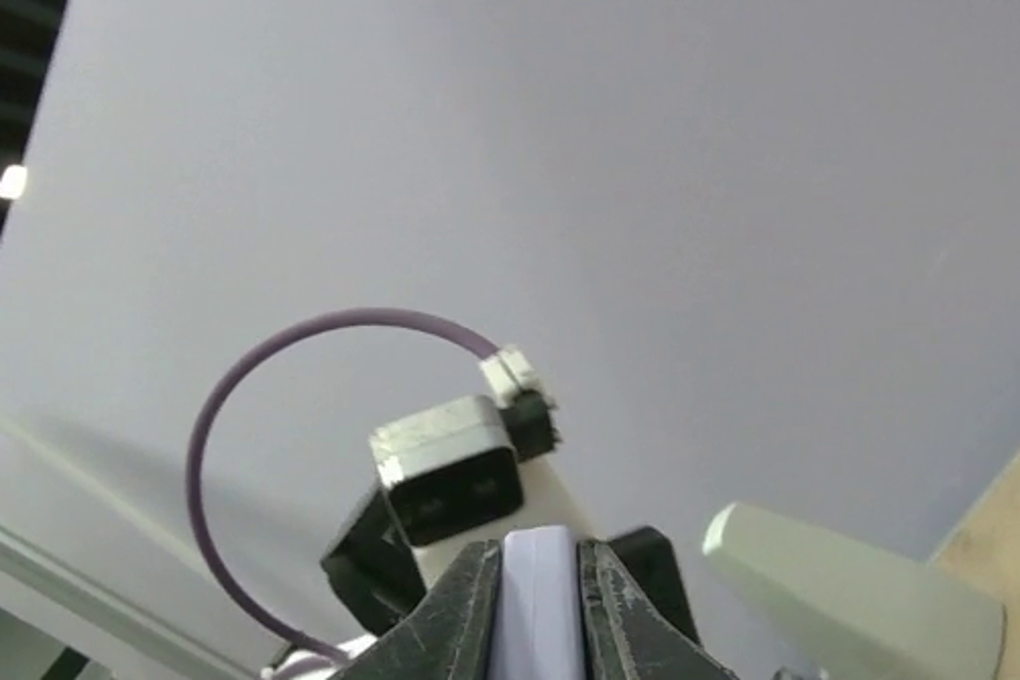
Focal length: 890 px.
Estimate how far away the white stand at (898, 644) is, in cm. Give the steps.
Physical span ≈ 18.3 cm
Edges: (727, 583), (994, 678)
Span in pixels = √((994 − 727)² + (678 − 583)²) = 283 px
Distance = focal length × physical span ÷ span in pixels = 890 × 18.3 ÷ 283 = 57.6 cm
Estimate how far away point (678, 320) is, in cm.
77.0
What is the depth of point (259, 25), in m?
0.769
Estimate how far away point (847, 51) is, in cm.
68.2
